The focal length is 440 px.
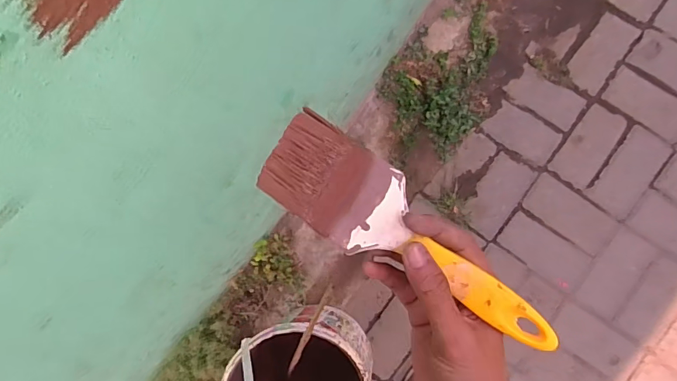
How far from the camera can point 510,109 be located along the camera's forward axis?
1.112 metres

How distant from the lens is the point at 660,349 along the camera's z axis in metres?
1.043

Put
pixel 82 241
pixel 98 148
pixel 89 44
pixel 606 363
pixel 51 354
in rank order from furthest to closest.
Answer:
pixel 606 363 > pixel 51 354 > pixel 82 241 > pixel 98 148 > pixel 89 44

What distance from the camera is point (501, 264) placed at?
41.78 inches

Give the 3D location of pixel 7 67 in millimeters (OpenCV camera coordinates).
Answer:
(-168, -62, 225)

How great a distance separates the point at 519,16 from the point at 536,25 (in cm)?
4.8

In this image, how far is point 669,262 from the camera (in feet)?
3.490

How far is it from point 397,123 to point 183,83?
78.8cm

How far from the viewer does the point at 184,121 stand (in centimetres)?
39.5

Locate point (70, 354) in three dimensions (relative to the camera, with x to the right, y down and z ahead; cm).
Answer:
(-30.4, 18.6, 50.4)

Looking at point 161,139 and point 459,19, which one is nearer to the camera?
point 161,139

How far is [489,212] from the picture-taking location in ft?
3.575

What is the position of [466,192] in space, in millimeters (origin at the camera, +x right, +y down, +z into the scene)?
(317, 5, 1099)

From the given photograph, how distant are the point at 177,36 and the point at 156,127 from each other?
0.080 meters

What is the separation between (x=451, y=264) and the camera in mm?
267

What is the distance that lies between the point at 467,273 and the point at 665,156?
1064 mm

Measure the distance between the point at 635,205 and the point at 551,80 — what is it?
0.361 m

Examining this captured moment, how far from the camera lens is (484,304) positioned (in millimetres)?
264

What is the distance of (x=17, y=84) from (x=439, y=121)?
0.951 metres

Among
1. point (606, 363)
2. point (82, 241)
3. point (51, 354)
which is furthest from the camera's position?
point (606, 363)

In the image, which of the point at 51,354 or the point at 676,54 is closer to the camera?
the point at 51,354

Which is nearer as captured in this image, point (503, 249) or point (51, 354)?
point (51, 354)

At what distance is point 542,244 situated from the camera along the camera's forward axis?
109.2cm
